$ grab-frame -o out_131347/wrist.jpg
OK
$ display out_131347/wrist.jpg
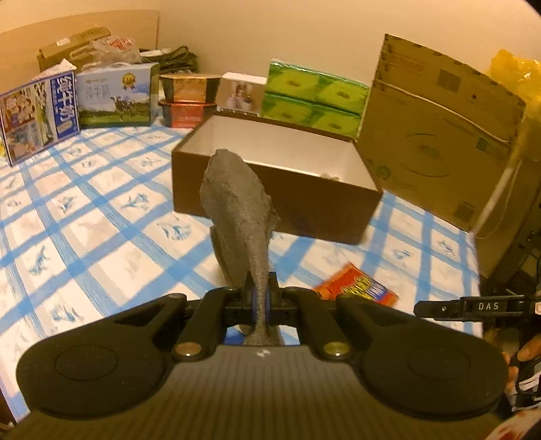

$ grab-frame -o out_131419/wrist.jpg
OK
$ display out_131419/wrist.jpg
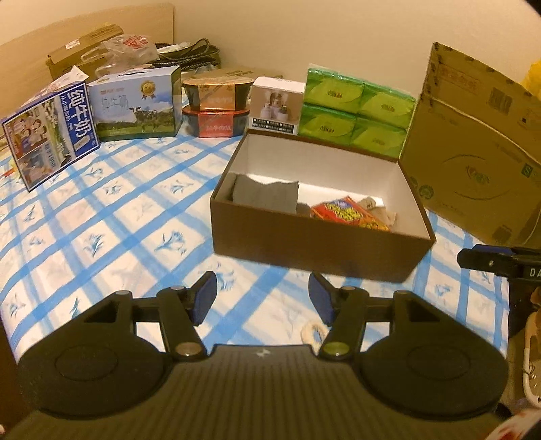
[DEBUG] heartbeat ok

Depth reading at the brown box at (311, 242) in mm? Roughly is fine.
I'd estimate 354 mm.
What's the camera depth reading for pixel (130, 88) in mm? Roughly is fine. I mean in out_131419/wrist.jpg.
The depth is 587 mm.
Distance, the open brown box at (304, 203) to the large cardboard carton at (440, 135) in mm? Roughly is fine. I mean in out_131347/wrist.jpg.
That's roughly 405 mm.
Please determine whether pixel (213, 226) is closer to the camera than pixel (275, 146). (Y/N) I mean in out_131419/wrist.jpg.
Y
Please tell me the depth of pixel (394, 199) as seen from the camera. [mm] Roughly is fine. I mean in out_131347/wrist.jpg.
Pixel (394, 199) sits about 581 mm away.
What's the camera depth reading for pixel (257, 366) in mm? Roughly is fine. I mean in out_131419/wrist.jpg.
Somewhere near 54 mm.
